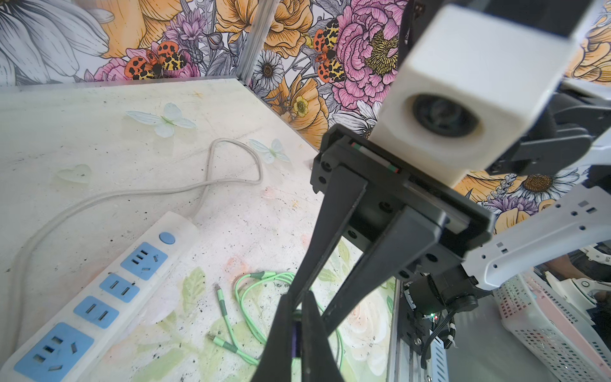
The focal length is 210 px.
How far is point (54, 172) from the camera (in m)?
0.285
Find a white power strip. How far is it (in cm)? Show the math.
Pixel: (99, 297)
Edge pixels: (83, 288), (122, 331)
Size in the image = √((122 − 83)² + (331 − 288)²) = 58 px
Actual size ≈ 5.5 cm
Distance = focal length × actual size / size in the image = 210 × 5.5 / 58 = 19.9 cm
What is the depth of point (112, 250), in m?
0.266
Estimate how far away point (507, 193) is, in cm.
61.0
